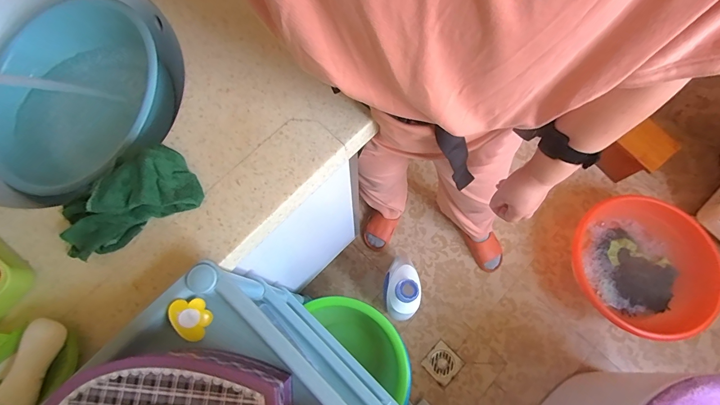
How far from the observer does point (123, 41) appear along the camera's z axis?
589mm

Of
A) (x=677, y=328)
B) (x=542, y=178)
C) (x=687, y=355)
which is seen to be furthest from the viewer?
(x=687, y=355)

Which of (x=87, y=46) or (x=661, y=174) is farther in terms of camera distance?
(x=661, y=174)

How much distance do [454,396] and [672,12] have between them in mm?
1131

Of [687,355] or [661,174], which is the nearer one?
[687,355]

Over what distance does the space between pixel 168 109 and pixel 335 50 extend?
375mm

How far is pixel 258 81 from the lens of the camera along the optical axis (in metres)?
0.468

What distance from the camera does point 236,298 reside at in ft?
1.149

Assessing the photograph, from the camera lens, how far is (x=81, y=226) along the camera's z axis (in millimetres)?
384

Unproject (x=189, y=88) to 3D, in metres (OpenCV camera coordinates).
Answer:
(-0.229, -0.153, 0.464)

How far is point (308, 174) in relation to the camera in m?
0.427

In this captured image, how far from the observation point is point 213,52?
483 mm

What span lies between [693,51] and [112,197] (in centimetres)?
55.6

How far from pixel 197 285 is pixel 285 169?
0.543 ft

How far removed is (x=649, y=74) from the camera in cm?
28.3

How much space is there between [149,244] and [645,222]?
4.840 feet

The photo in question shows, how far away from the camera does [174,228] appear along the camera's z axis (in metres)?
0.407

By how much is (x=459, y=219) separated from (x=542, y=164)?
67.6 centimetres

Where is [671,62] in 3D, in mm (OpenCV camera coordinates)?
(244, -110, 271)

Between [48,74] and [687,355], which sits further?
[687,355]

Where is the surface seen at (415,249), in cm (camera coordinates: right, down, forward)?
(19.3, 16.3, 121.0)

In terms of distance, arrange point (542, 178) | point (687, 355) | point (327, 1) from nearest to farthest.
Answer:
point (327, 1)
point (542, 178)
point (687, 355)

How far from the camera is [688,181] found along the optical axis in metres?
1.255
